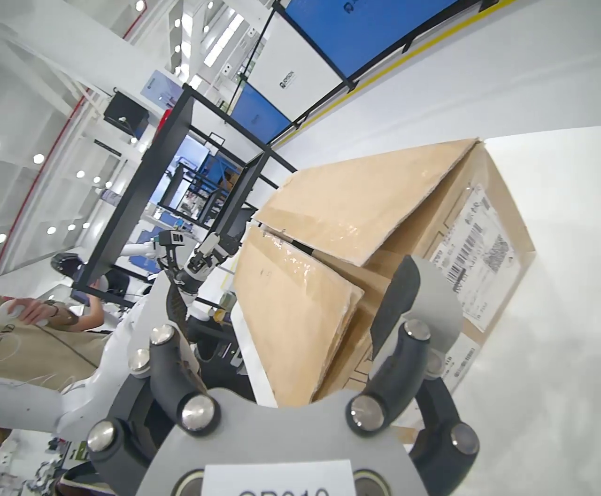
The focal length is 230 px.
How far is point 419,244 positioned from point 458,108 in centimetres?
148.9

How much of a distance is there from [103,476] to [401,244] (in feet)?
0.571

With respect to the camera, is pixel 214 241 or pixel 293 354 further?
pixel 214 241

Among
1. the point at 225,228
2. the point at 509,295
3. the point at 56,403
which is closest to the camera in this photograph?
the point at 509,295

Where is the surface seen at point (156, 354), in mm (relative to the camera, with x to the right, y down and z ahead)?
(-44, 36, 72)

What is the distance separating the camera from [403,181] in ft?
0.551

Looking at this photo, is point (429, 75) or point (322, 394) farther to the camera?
point (429, 75)

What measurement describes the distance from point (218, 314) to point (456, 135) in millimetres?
1417

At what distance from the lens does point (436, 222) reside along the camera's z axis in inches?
5.73

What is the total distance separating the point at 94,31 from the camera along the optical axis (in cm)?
240.0

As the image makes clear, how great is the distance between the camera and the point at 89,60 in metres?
2.488

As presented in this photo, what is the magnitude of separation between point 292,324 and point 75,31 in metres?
4.251

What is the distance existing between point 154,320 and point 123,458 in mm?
43

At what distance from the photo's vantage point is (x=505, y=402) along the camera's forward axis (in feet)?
0.592

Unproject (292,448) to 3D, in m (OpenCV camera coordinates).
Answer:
(0.000, 0.049, 0.053)

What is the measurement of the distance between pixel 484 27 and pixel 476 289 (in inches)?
82.07

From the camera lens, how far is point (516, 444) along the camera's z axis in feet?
0.528

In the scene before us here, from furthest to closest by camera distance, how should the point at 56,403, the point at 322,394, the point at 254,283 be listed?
the point at 56,403 > the point at 254,283 > the point at 322,394

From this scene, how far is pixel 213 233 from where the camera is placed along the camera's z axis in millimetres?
455

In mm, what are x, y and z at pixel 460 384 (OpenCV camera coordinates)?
(167, 140, 214)

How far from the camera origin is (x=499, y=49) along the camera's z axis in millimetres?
1097

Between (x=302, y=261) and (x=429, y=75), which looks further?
(x=429, y=75)

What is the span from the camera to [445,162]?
0.146m
